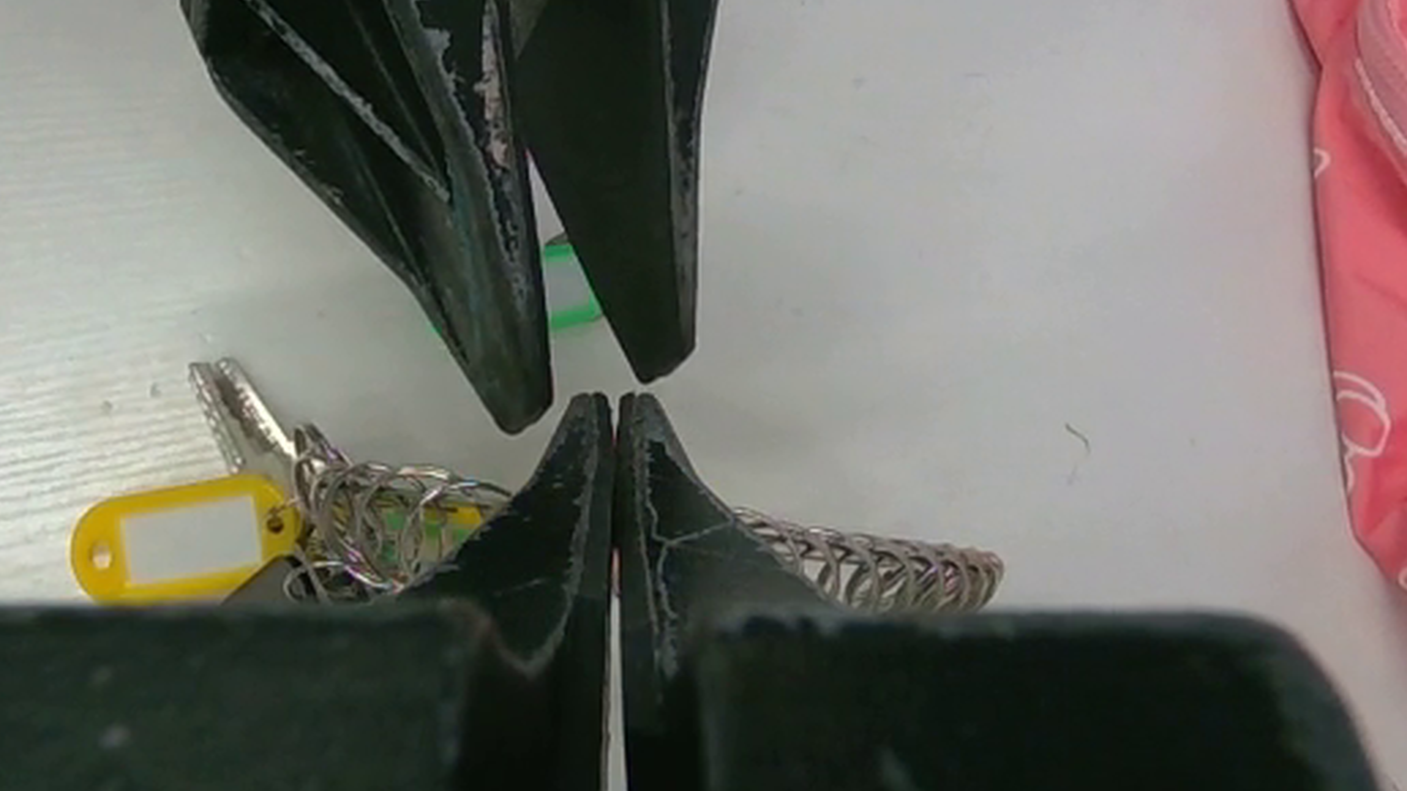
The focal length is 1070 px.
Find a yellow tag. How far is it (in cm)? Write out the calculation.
Location: (162, 546)
Opposite edges: (71, 565), (299, 522)
Size in the image = √((299 − 71)² + (565 − 522)²) = 232 px
True size ≈ 4.5 cm
Distance from the camera = focal length × true size / size in the image = 1070 × 4.5 / 232 = 20.8 cm
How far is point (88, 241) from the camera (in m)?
0.24
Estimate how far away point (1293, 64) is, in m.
0.40
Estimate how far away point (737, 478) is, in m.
0.27
